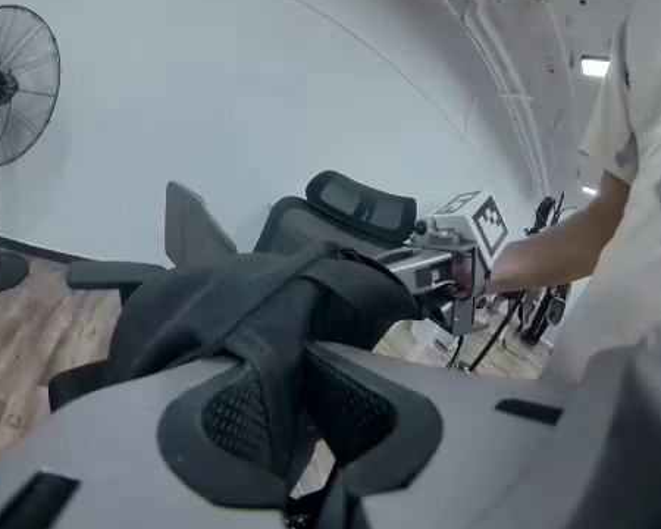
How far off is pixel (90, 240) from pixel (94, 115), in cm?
80.1 cm or so.

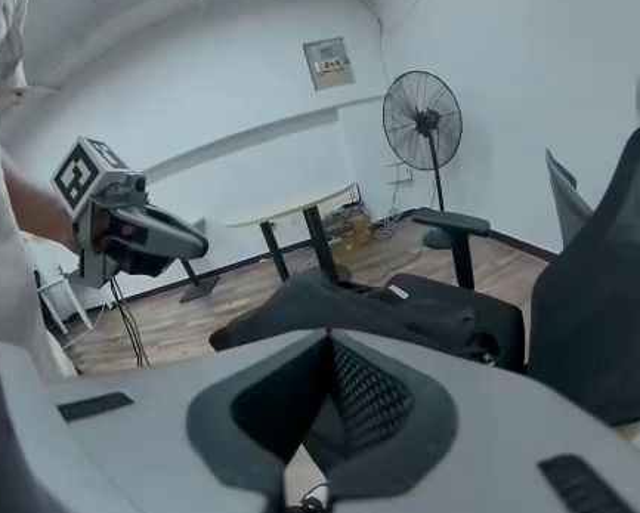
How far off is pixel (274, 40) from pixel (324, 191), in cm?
190.8 cm or so.

